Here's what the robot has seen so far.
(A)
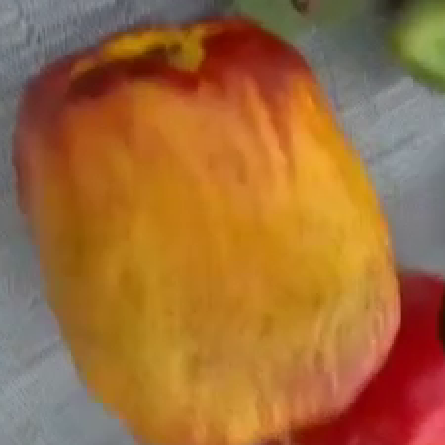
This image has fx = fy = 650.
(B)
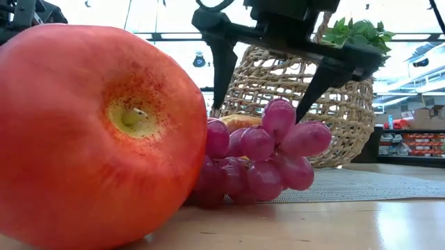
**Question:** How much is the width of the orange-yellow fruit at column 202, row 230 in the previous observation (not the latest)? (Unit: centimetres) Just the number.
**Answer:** 6.3

